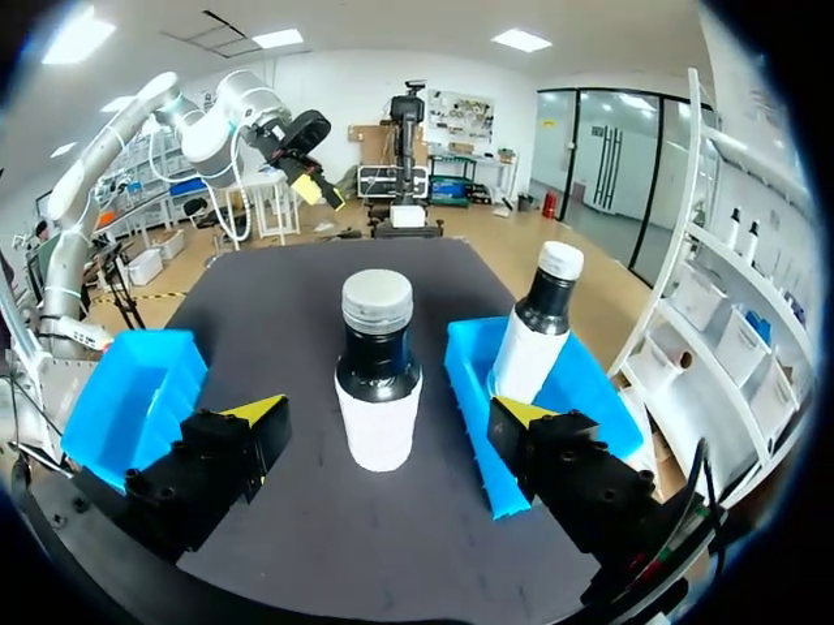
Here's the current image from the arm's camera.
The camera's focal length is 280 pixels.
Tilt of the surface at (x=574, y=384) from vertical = 5 deg
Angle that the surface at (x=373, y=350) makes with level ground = 88 deg
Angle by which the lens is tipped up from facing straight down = 54 deg
